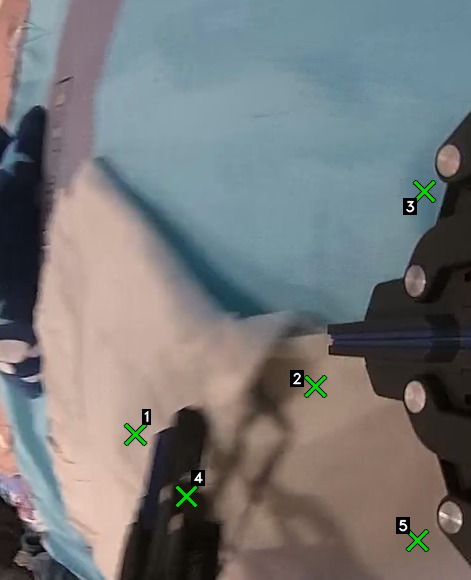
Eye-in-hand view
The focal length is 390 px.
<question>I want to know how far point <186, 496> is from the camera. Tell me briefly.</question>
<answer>Roughly 0.130 m.</answer>
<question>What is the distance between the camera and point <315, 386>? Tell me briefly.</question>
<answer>Point <315, 386> sits about 0.135 m away.</answer>
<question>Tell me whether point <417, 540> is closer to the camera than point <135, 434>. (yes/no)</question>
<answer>yes</answer>
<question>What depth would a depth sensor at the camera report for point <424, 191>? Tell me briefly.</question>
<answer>I'd estimate 0.106 m.</answer>
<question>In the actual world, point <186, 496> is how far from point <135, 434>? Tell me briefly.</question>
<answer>Around 0.090 m, point to point.</answer>
